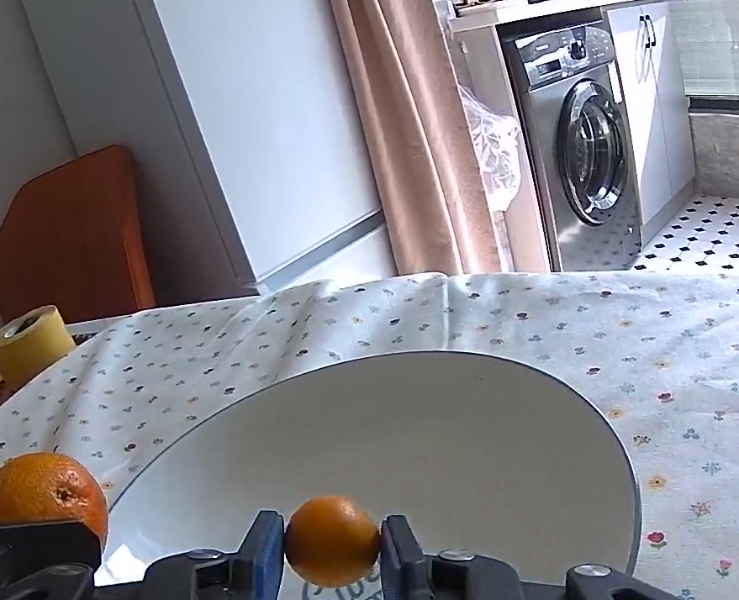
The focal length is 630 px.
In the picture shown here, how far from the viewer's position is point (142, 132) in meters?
1.056

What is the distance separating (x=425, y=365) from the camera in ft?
0.937

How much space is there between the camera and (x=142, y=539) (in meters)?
0.235

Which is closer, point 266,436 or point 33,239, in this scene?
point 266,436

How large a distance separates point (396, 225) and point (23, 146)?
0.836 metres

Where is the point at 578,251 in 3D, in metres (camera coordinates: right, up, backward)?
(0.599, 0.148, -1.741)

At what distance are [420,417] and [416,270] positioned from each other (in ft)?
3.254

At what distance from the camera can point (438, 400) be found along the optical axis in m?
0.275

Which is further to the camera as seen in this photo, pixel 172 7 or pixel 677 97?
pixel 677 97

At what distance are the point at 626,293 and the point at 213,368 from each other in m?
0.282

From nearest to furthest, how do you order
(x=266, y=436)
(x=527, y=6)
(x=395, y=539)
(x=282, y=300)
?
(x=395, y=539)
(x=266, y=436)
(x=282, y=300)
(x=527, y=6)

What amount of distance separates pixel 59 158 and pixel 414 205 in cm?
79.5

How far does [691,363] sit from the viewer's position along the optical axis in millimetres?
289

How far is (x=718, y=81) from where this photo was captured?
2.254m

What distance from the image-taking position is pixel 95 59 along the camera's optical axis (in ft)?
3.421

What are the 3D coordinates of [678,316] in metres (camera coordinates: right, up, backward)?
(0.180, -0.005, -0.334)

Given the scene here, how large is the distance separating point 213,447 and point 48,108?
126.6 centimetres

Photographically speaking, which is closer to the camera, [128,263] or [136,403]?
[136,403]

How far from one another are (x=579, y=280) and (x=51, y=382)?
416 mm

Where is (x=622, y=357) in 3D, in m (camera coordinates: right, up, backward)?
(0.133, -0.027, -0.310)

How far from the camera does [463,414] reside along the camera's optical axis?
264 millimetres

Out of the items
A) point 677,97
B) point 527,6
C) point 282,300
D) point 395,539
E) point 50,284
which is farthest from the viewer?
point 677,97

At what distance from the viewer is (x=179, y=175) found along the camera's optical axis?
1.028m
